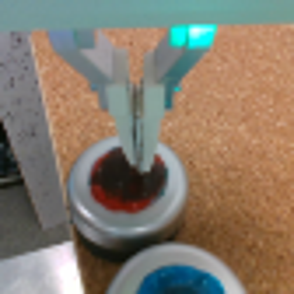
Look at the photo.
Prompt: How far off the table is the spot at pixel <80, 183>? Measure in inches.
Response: 1.5 in

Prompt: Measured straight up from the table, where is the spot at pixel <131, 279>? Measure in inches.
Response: 1.6 in

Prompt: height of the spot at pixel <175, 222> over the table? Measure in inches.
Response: 1.1 in

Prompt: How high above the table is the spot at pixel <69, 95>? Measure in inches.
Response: 0.0 in

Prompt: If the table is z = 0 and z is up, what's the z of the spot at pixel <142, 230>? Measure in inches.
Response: 1.3 in

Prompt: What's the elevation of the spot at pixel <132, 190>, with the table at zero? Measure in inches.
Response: 1.7 in

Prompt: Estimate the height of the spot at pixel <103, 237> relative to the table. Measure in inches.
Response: 1.1 in

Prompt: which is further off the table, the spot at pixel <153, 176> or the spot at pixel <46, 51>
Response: The spot at pixel <153, 176>

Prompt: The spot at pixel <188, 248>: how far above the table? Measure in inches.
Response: 1.5 in

